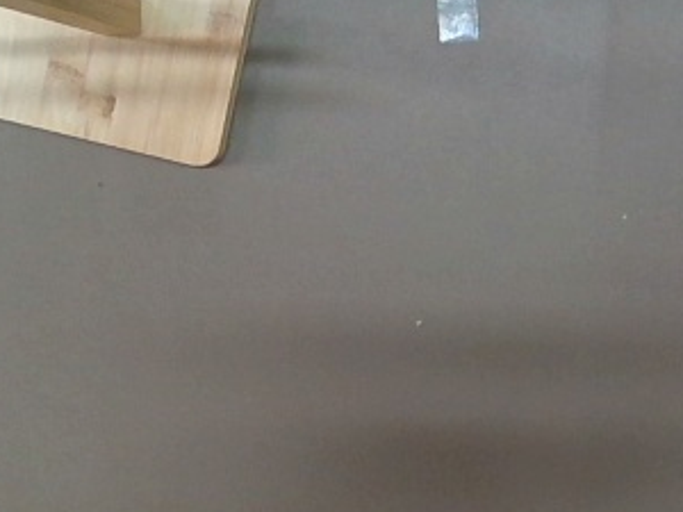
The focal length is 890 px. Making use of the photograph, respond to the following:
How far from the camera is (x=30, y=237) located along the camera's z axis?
0.607 meters

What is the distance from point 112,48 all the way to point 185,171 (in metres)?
0.087

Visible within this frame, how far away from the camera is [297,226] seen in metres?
0.571

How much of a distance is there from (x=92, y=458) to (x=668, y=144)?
1.395 ft

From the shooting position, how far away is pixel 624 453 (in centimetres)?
54.7

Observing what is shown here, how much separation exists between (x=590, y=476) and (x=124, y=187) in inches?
13.84

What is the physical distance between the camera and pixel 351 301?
570 mm

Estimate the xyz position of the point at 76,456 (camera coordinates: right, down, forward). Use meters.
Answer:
(-0.172, 0.132, 0.618)

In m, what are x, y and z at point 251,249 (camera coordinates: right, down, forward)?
(-0.055, -0.004, 0.579)

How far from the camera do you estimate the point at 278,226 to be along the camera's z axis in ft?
1.882

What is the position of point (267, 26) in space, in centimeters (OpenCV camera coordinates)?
(-4.5, -14.3, 56.1)

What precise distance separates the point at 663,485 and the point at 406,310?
0.658 feet

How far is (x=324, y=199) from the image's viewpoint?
566 millimetres

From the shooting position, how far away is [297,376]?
0.583 meters

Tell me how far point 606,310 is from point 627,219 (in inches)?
2.32

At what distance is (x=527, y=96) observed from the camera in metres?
0.534

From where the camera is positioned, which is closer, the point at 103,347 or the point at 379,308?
the point at 379,308

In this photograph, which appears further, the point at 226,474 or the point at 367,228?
the point at 226,474

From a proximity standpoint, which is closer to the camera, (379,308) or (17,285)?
(379,308)

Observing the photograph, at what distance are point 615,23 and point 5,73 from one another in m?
0.382

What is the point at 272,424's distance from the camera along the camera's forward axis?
58.9 cm
